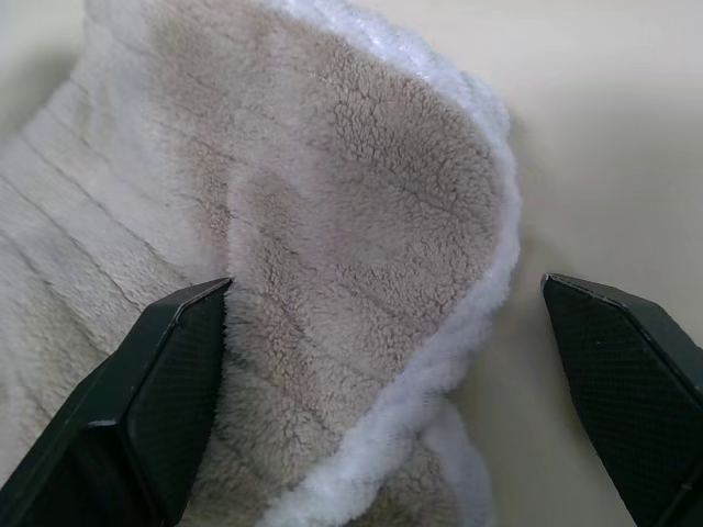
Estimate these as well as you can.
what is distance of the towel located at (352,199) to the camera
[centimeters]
~9.2 centimeters
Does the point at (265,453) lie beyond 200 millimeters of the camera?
no
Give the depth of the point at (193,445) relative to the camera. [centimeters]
~7.1 centimeters
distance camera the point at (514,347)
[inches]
~3.4 inches
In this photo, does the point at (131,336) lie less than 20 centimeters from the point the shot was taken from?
yes
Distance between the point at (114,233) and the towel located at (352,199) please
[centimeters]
~6.0 centimeters
